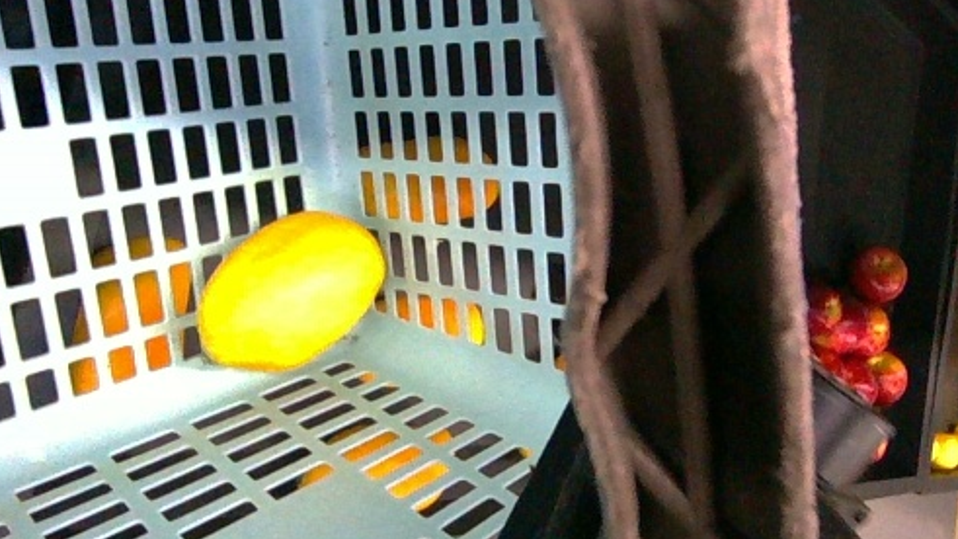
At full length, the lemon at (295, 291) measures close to 81 millimetres.
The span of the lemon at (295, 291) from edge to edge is 56 millimetres.
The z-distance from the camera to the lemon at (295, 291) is 307 millimetres.
